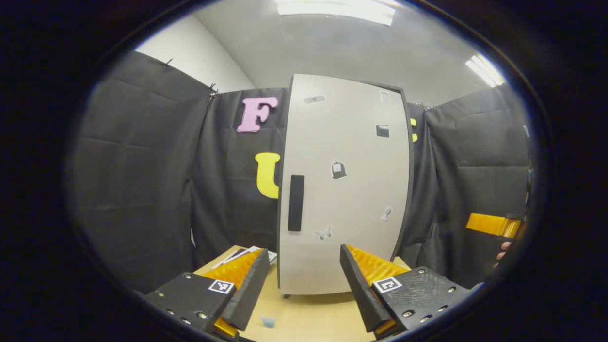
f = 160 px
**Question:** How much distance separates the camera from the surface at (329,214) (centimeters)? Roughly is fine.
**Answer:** About 43 centimeters from the camera.

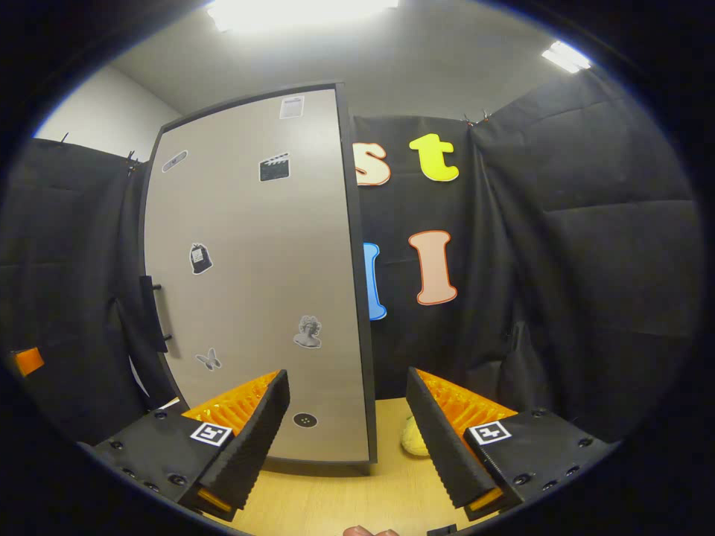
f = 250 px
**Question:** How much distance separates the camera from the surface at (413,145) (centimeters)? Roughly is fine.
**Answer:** About 84 centimeters from the camera.

